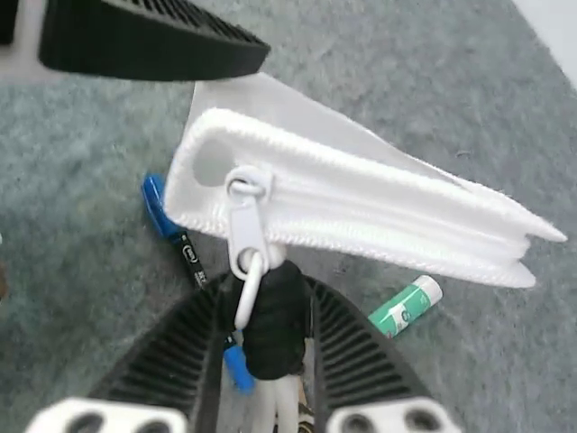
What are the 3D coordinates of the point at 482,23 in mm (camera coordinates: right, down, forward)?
(205, -213, 450)

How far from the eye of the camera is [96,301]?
9.25 inches

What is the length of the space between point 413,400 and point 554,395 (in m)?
0.286

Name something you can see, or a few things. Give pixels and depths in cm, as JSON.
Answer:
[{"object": "white pouch", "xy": [361, 212], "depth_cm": 12.9}]

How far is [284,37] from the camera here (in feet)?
1.192

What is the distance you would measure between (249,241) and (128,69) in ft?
0.182

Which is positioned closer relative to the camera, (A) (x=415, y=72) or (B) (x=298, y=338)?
(B) (x=298, y=338)

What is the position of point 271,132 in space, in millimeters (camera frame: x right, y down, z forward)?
(-7, -24, 115)

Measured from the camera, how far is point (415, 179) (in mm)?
126

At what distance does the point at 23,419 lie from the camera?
0.208 meters

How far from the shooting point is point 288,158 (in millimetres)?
117

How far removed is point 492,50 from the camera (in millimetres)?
441

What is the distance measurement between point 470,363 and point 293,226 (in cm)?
22.2

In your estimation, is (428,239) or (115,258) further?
(115,258)

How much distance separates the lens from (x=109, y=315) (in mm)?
234

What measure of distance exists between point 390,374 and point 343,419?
0.018 metres

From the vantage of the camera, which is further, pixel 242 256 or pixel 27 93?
pixel 27 93

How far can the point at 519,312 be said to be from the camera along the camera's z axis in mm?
307
